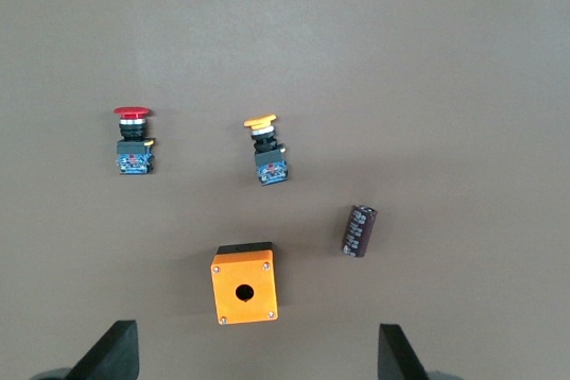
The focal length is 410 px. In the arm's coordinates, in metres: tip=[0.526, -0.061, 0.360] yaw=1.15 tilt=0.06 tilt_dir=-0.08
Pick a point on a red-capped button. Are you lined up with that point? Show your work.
Red-capped button: pixel (130, 113)
Spot straight below the gripper: (271, 184)
Gap right in the image ≈ -0.160 m
Gap up in the image ≈ 0.087 m
Image right, in the arm's axes = (cos(yaw), sin(yaw)) = (cos(1.15), sin(1.15)) = (0.408, 0.913)
Image up, in the arm's axes = (-sin(yaw), cos(yaw)) = (-0.913, 0.408)
Move = gap right × image right + gap up × image up = -0.160 × (0.408, 0.913) + 0.087 × (-0.913, 0.408) = (-0.145, -0.111) m
Goal = tip + move = (0.526, -0.061) + (-0.145, -0.111) = (0.381, -0.172) m
Distance to move = √((-0.145)² + (-0.111)²) = 0.183 m
Lined up (within 0.02 m)? 0.183 ≥ 0.02, so no
